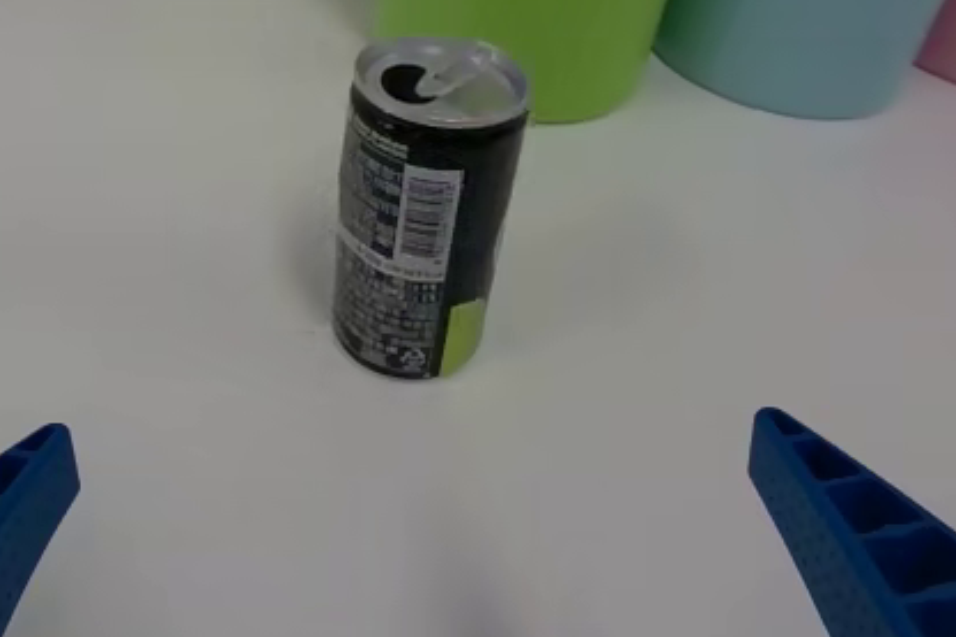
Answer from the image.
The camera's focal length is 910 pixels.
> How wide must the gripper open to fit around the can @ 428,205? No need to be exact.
About 5 centimetres, judging by the image.
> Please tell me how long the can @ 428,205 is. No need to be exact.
It measures roughly 11 centimetres.
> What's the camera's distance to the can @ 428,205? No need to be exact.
Around 26 centimetres.
